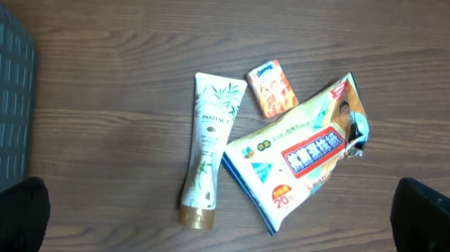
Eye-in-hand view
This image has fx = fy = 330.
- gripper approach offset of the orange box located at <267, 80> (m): 0.36
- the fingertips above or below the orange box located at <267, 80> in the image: below
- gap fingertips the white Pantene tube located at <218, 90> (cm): 39
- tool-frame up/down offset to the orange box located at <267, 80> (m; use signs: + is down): 0.14
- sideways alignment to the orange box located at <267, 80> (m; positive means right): 0.08
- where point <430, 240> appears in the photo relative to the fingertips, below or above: below
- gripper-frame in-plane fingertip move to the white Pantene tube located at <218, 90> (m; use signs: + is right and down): (0.01, 0.15)
